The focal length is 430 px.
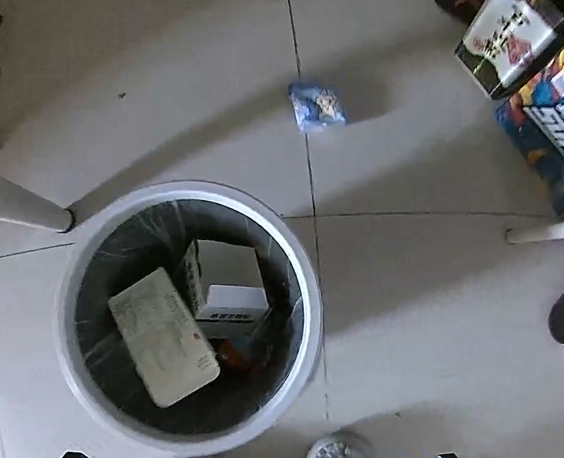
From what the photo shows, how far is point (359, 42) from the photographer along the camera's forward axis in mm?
704

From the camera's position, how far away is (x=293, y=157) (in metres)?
0.662

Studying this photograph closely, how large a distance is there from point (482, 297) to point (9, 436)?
841mm

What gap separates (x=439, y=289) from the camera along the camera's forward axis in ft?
2.033

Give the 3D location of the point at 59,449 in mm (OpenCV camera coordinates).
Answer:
(-377, 350, 578)

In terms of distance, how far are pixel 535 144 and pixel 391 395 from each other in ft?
1.540

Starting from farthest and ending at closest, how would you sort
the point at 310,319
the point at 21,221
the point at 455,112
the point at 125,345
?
1. the point at 455,112
2. the point at 21,221
3. the point at 125,345
4. the point at 310,319

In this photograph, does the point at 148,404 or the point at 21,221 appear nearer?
the point at 148,404

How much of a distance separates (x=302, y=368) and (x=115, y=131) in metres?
0.533

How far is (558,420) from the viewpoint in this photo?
0.574 metres

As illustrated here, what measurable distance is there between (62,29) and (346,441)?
0.923 metres

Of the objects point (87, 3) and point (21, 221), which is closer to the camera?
point (21, 221)

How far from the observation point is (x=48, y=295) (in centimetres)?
63.0

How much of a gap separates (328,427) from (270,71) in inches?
22.67

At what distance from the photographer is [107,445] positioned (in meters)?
0.580

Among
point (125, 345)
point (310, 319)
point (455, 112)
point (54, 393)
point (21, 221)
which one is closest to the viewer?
point (310, 319)

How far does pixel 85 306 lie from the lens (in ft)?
1.276

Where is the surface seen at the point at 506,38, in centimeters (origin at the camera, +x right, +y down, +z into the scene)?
(33.6, -31.4, 55.0)

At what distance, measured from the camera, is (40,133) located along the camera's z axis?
27.11 inches

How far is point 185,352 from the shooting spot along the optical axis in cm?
38.8

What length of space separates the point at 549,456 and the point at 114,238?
2.452ft

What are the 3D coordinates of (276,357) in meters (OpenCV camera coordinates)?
(-0.006, 0.135, 0.438)
